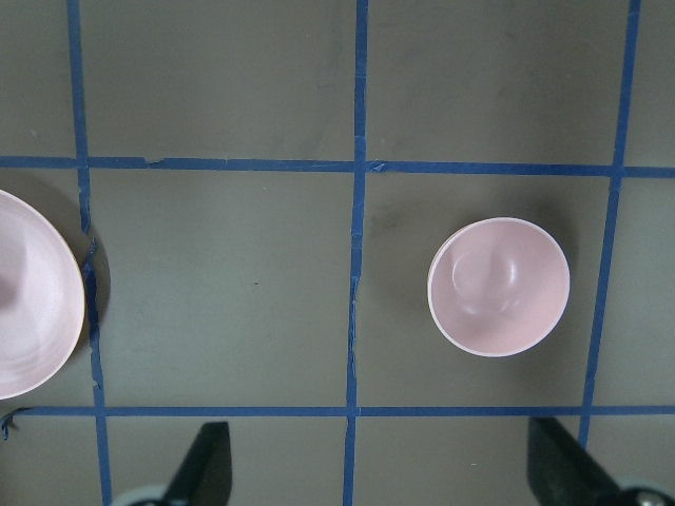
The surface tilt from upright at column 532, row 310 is 27°.
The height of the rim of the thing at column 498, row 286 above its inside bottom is 0.048 m.
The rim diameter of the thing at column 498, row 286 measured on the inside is 0.111 m.
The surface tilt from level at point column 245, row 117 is 0°.
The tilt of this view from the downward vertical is 11°.
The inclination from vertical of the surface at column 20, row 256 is 88°.
